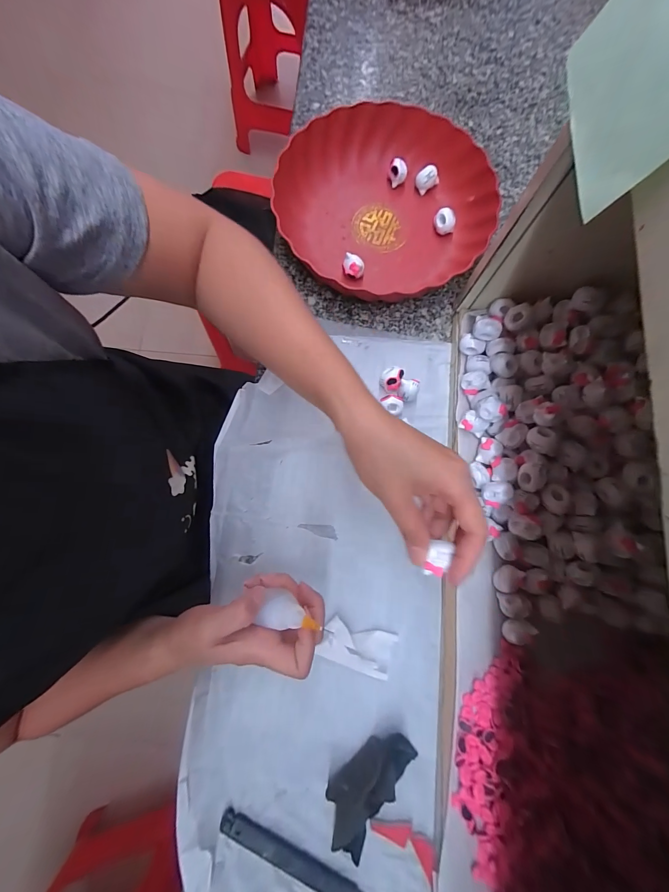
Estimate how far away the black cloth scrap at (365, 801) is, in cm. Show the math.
Edge pixels: (400, 732), (332, 851)
Actual size ≈ 11.6 cm
Apparent size = √((400 − 332)² + (851 − 732)²) = 137 px
Focal length ≈ 310 px
Distance from the camera = focal length × actual size / apparent size = 310 × 11.6 / 137 = 26.2 cm
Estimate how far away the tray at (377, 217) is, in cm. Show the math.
Edge pixels: (272, 201), (500, 201)
Actual size ≈ 26.2 cm
Apparent size = 500 − 272 = 228 px
Distance from the camera = focal length × actual size / apparent size = 310 × 26.2 / 228 = 35.6 cm
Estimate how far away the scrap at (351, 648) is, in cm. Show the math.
Edge pixels: (322, 637), (391, 658)
Actual size ≈ 6.6 cm
Apparent size = √((391 − 322)² + (658 − 637)²) = 72 px
Distance from the camera = focal length × actual size / apparent size = 310 × 6.6 / 72 = 28.4 cm
